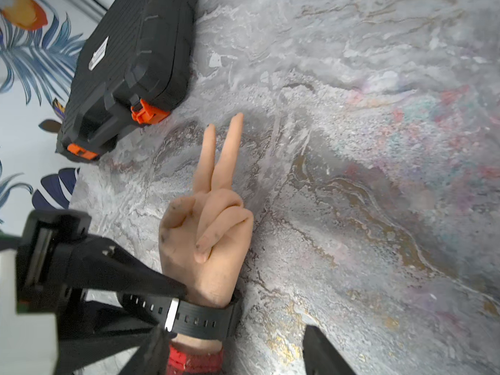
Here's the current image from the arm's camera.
Input: Teleop check — nudging the hand 100 mm forward, would it still be short of the watch @ [200, 316]? Yes or no?
Output: No
Input: Would lining up on the watch @ [200, 316] mean heading right? Yes or no?
Output: No
